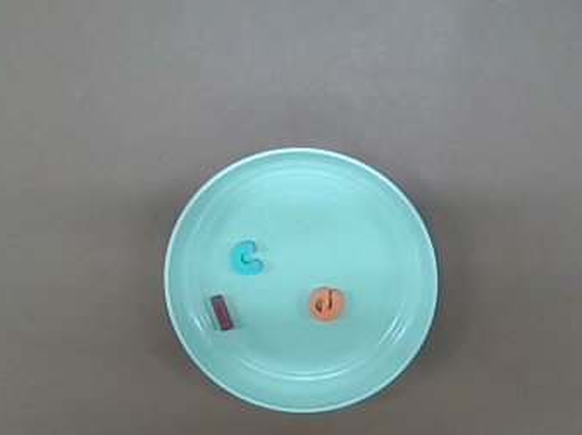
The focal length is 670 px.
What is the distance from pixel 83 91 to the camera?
495 mm

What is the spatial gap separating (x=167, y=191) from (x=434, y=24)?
0.226 metres

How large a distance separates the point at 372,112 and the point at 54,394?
1.107 feet

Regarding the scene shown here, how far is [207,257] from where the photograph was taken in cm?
49.7

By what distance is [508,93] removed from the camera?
0.476 m

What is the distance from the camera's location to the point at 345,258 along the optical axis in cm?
49.4

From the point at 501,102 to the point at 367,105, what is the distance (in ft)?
0.310

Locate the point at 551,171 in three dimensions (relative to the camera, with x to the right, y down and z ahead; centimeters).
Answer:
(18.7, -3.3, 48.2)

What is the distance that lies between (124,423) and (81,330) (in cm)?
8.5

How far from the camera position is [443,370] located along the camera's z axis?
1.673ft

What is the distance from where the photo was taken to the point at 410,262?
0.482 meters

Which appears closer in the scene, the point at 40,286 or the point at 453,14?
the point at 453,14

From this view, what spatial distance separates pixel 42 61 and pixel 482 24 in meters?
0.317

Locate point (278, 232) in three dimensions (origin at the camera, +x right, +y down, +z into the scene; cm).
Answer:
(-1.0, 1.2, 49.5)

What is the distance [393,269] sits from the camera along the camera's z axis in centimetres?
48.9

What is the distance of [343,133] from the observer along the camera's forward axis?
1.600ft

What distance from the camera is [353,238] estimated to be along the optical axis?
19.33 inches

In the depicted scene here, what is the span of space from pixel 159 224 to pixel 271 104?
12.4 centimetres

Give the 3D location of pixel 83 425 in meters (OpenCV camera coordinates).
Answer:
(-0.170, 0.171, 0.537)

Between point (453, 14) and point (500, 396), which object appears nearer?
point (453, 14)

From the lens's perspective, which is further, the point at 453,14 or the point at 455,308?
the point at 455,308
